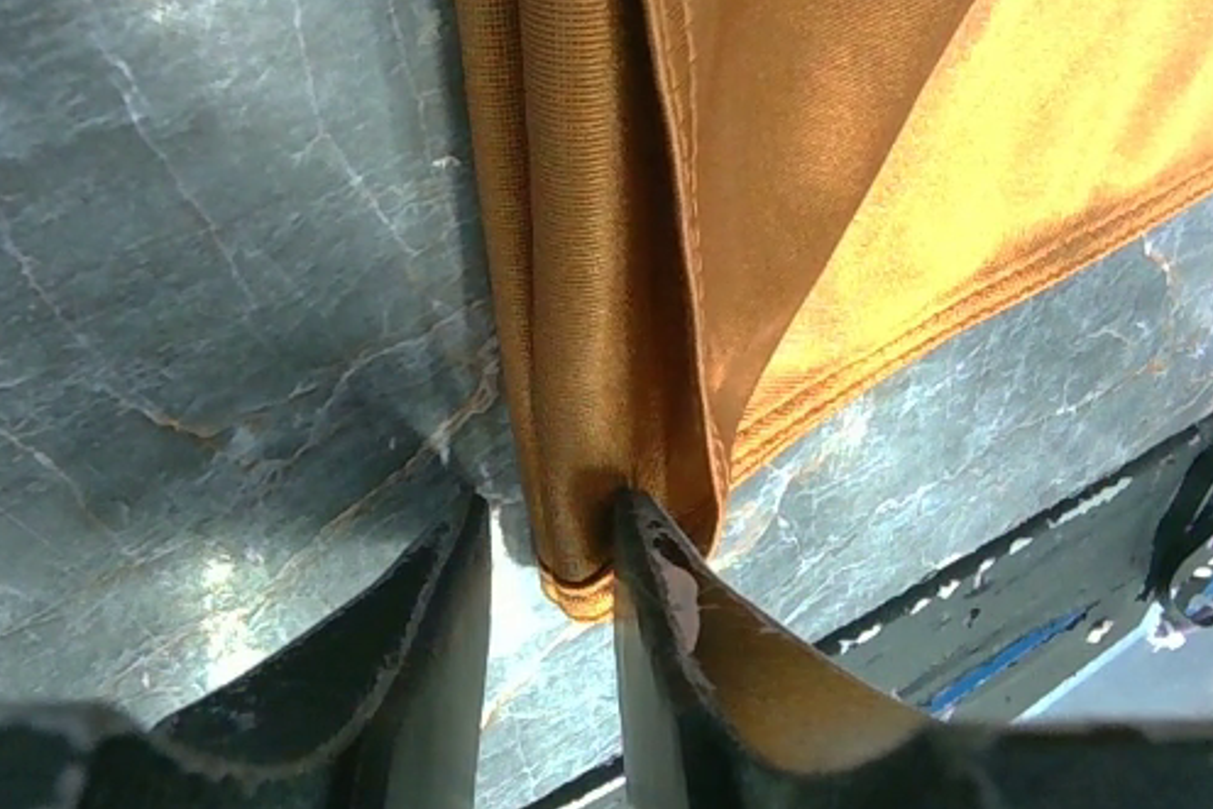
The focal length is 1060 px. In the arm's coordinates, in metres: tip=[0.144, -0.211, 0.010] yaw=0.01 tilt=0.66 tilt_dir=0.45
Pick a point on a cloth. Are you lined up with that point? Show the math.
Cloth: at (888, 35)
Going straight down, the gripper lands at: (538, 509)
Gap right in the image: about 0.059 m
Gap up in the image: about 0.056 m
Image right, in the arm's axes = (cos(yaw), sin(yaw)) = (cos(0.01), sin(0.01)) = (1.000, 0.010)
Image up, in the arm's axes = (-sin(yaw), cos(yaw)) = (-0.010, 1.000)
Move = gap right * image right + gap up * image up = 0.059 * (1.000, 0.010) + 0.056 * (-0.010, 1.000) = (0.058, 0.057) m
Target = tip + move = (0.144, -0.211) + (0.058, 0.057) = (0.202, -0.154) m
Length of the move = sqrt(0.058^2 + 0.057^2) = 0.081 m
Lined up (within 0.02 m)? 0.081 >= 0.02, so no
